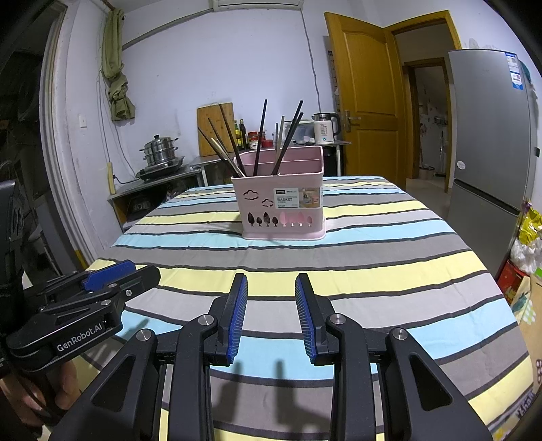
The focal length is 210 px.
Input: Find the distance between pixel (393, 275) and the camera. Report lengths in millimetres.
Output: About 228 millimetres from the camera.
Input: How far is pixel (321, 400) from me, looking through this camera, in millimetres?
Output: 121 millimetres, roughly.
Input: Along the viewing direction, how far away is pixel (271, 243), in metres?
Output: 0.339 metres or so.
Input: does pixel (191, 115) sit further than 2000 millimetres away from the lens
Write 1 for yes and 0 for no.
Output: 0
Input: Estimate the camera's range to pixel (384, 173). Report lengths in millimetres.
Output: Roughly 1757 millimetres.
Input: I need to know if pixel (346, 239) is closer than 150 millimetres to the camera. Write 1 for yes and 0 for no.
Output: 0
